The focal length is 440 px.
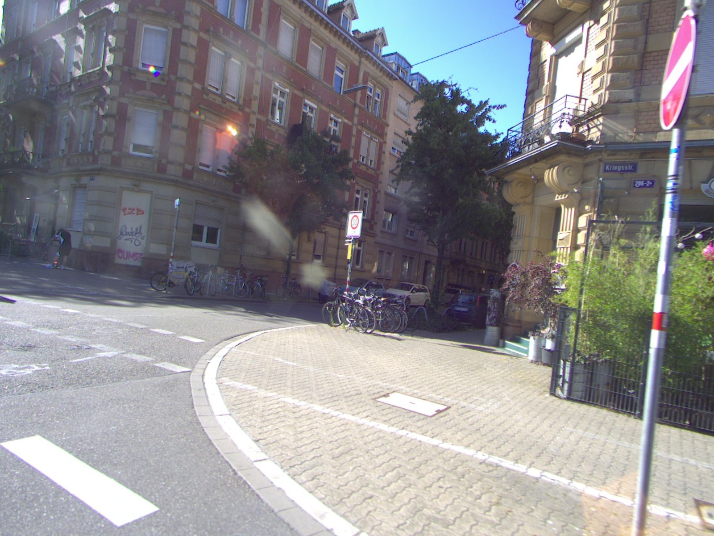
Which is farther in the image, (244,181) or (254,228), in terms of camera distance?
(254,228)

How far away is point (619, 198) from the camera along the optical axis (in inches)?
345

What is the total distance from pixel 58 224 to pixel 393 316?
1837cm

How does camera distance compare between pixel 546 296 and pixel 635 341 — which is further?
pixel 546 296

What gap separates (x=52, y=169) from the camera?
22.9 meters

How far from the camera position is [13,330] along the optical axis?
700cm

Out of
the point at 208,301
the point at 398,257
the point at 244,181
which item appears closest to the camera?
the point at 208,301

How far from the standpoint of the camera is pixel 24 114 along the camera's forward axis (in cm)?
2483

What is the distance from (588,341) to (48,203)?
25.3 meters

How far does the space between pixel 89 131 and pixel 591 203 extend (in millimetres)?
21288

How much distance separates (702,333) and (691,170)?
459cm

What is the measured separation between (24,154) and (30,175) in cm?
401

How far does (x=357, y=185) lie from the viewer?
1204 inches

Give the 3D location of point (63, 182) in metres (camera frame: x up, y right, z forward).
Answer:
(3.92, -14.16, 21.66)

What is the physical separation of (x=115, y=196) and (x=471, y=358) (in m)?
17.3

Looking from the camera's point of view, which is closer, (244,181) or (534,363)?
(534,363)

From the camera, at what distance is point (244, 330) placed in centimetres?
992

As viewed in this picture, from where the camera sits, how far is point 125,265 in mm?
19614

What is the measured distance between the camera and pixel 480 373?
7.60m

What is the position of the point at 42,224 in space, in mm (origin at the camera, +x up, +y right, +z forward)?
(2192, -16342, 23284)

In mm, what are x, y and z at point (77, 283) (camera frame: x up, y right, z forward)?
(-529, -9559, 15273)

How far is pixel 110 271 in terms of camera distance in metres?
19.3

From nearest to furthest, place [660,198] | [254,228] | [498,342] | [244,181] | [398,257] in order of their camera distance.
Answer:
[660,198] < [498,342] < [244,181] < [254,228] < [398,257]
